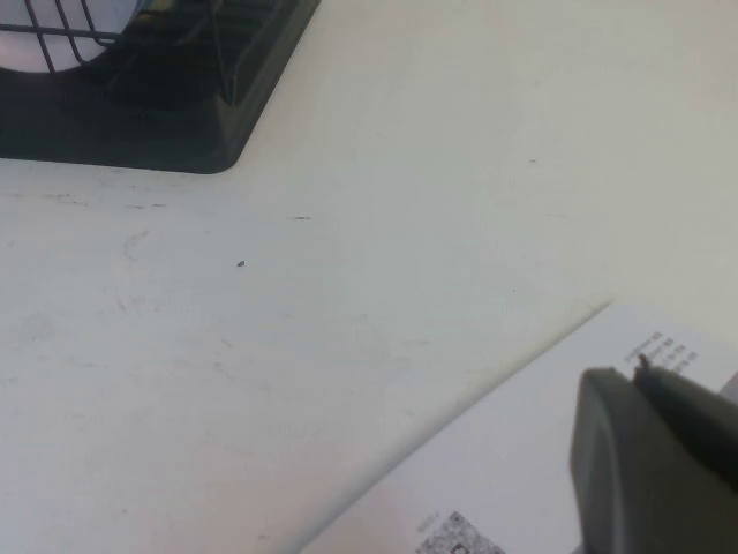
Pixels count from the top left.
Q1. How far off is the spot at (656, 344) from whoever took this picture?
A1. The depth is 291 mm.

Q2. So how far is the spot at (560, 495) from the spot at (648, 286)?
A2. I get 132 mm.

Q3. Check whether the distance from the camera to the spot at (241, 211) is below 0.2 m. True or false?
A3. false

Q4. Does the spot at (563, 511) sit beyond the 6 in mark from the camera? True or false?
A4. true

